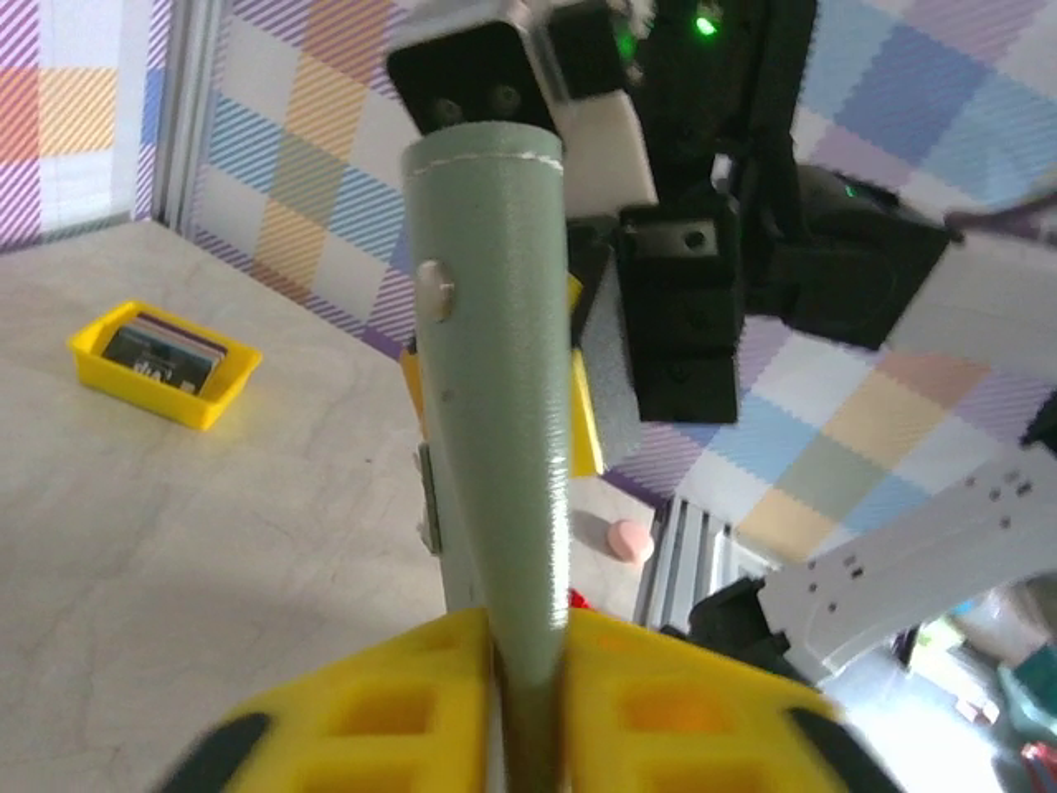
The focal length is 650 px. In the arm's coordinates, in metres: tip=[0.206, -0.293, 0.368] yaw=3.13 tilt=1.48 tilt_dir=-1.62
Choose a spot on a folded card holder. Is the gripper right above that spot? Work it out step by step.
Folded card holder: at (494, 397)
Spot straight below the gripper: (524, 644)
Gap right in the image ≈ -0.019 m
Gap up in the image ≈ 0.002 m
Image right, in the arm's axes = (cos(yaw), sin(yaw)) = (cos(3.13), sin(3.13)) = (-1.000, 0.012)
Image up, in the arm's axes = (-sin(yaw), cos(yaw)) = (-0.012, -1.000)
Move = gap right × image right + gap up × image up = -0.019 × (-1.000, 0.012) + 0.002 × (-0.012, -1.000) = (0.019, -0.002) m
New position = tip + move = (0.206, -0.293) + (0.019, -0.002) = (0.225, -0.295) m
Length of the move = √(0.019² + (-0.002)²) = 0.019 m
Lined up (within 0.02 m)? 0.019 < 0.02, so yes
